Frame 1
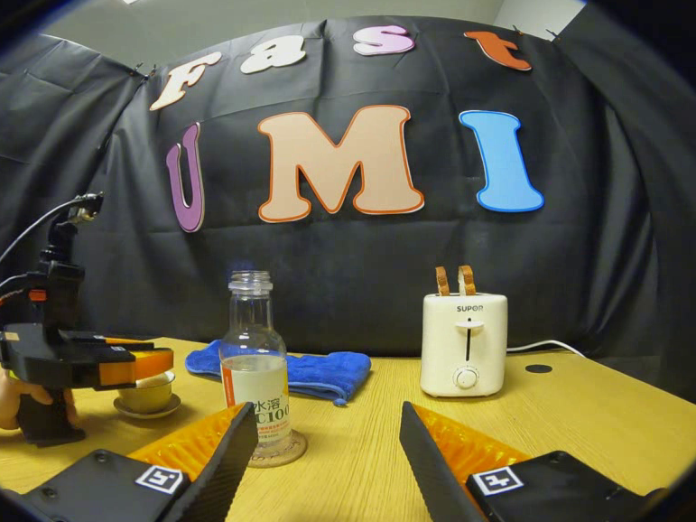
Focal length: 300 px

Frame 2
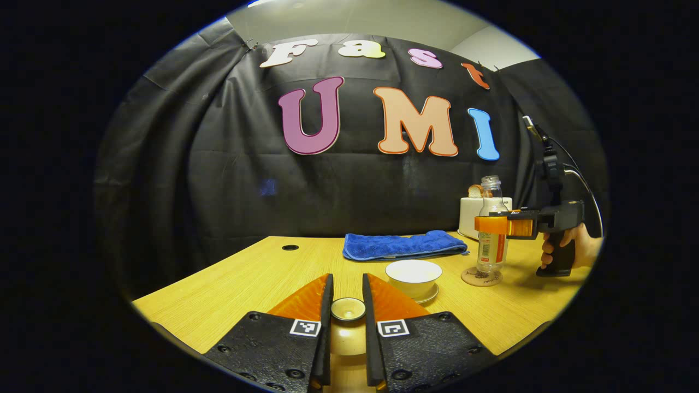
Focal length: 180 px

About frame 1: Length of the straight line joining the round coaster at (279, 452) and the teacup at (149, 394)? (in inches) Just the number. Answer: 6.8
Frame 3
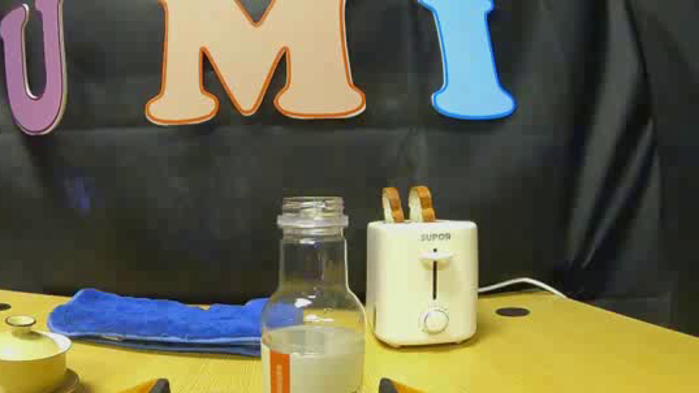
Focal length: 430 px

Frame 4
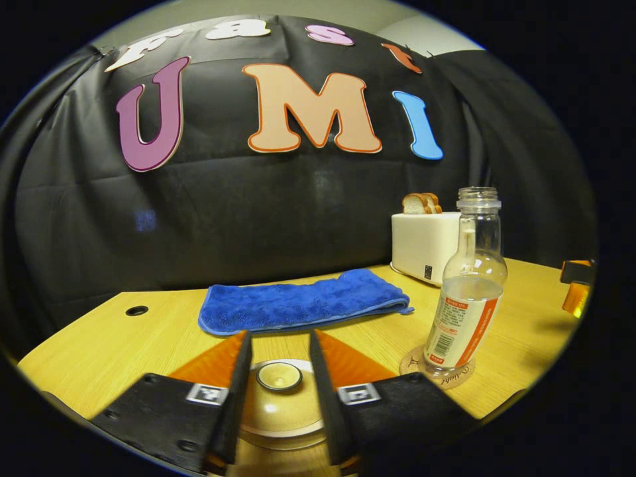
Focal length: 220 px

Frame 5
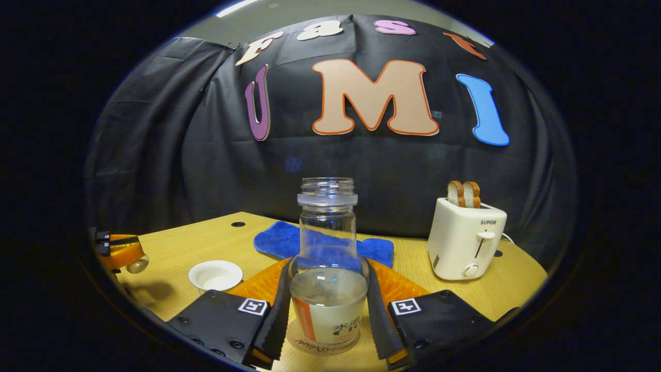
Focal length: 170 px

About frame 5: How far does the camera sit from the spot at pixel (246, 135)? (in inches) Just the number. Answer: 23.0
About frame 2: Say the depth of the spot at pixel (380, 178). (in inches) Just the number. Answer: 23.2
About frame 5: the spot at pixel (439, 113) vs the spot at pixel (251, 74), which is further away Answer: spot at pixel (251, 74)
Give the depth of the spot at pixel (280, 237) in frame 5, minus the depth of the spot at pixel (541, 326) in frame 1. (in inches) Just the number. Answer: -5.7
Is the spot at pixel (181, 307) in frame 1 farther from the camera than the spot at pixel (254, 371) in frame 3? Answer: Yes.
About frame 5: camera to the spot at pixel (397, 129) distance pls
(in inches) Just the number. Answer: 15.0
